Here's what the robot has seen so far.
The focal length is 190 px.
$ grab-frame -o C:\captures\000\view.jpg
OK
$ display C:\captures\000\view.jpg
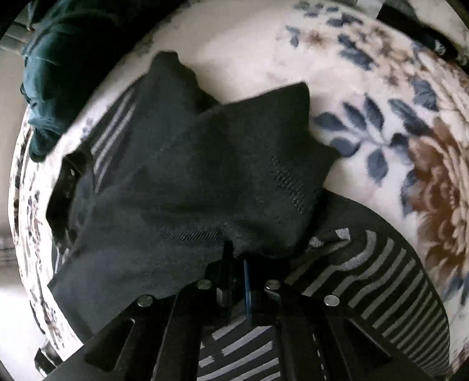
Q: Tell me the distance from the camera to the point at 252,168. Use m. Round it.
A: Around 0.13 m.
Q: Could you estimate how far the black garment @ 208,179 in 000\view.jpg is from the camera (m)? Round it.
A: Around 0.14 m.
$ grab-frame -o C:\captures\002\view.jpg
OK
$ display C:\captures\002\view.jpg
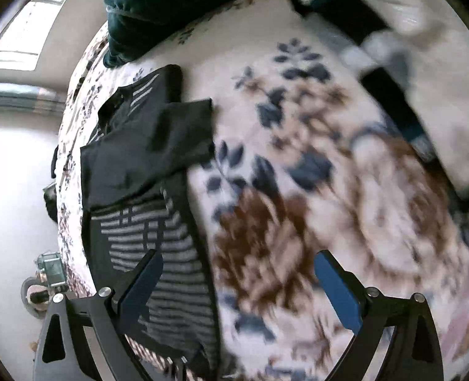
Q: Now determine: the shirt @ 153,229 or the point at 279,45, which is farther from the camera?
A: The shirt @ 153,229.
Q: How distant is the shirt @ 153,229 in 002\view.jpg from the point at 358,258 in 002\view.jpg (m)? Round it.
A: Around 0.33 m.
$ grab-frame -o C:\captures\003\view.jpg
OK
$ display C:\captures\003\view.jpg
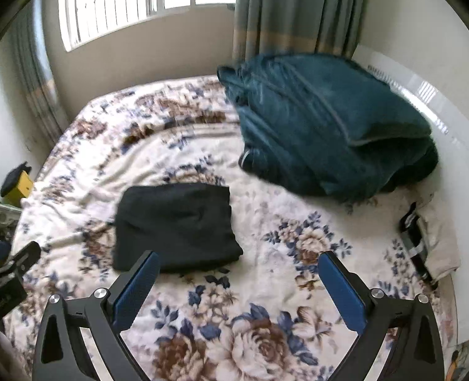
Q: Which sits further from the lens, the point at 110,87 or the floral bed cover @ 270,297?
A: The point at 110,87.
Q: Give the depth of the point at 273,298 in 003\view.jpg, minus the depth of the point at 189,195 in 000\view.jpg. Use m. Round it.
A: 0.25 m.
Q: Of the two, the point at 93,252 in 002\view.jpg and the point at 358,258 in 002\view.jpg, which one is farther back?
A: The point at 93,252 in 002\view.jpg.
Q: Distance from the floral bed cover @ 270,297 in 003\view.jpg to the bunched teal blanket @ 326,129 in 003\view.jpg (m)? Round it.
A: Around 0.44 m.
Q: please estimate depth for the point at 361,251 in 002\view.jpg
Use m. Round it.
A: Around 0.18 m.
